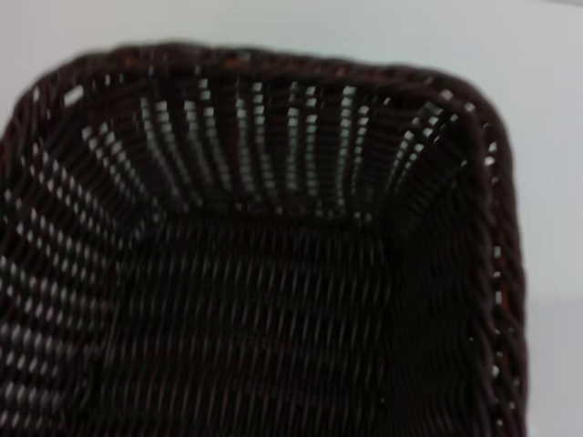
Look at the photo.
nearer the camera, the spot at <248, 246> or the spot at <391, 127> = The spot at <391, 127>.
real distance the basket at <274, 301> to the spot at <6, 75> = 10.6 in.
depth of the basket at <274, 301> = 11.3 in.
